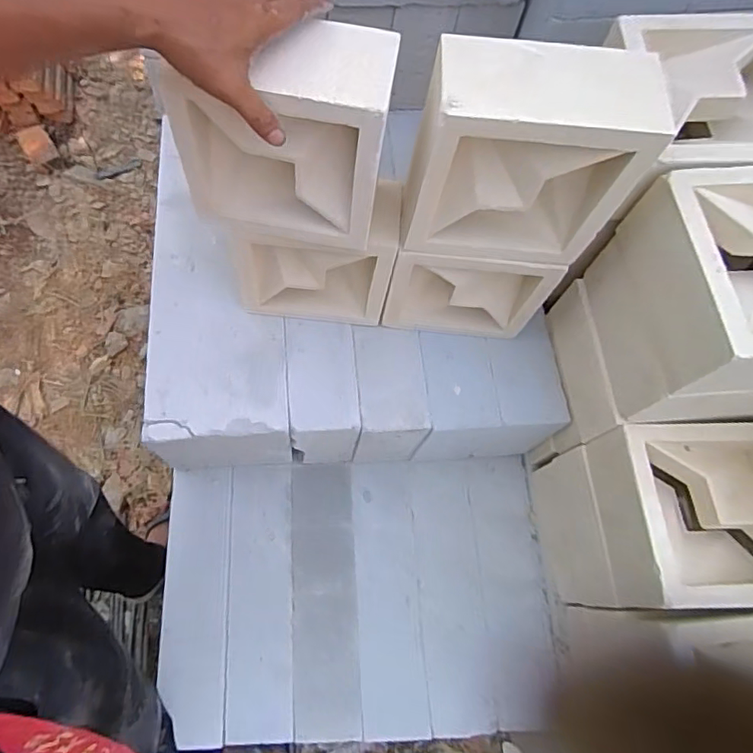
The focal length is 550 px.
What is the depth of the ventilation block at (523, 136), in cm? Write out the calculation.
Edges: (416, 138), (675, 136)
True size ~ 25.9 cm
Apparent size = sqrt((675 - 416)**2 + (138 - 136)**2) = 259 px
Distance from the camera = focal length * true size / apparent size = 550 * 25.9 / 259 = 55.0 cm
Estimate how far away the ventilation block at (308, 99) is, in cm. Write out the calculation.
Edges: (159, 96), (391, 96)
True size ~ 23.3 cm
Apparent size = 391 - 159 = 232 px
Distance from the camera = focal length * true size / apparent size = 550 * 23.3 / 232 = 55.2 cm
